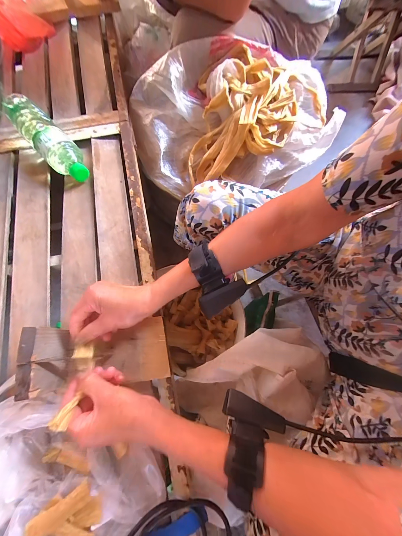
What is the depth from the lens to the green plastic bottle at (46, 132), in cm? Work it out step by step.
Edges: (8, 95), (86, 181)
Actual size across the line of sight ≈ 23.0 cm
Size in the image = √((86 - 8)² + (181 - 95)²) = 116 px
Focal length ≈ 210 px
Depth = focal length · actual size / size in the image = 210 · 23.0 / 116 = 41.6 cm
